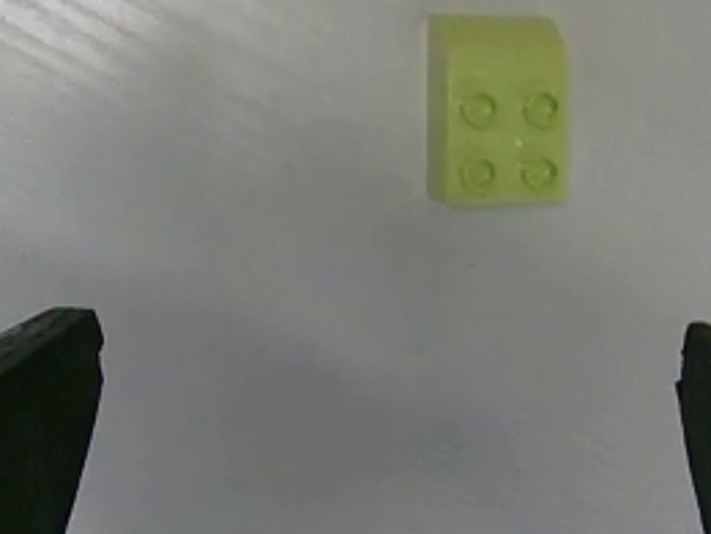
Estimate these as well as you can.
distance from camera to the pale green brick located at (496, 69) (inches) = 10.5
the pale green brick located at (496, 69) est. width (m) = 0.034
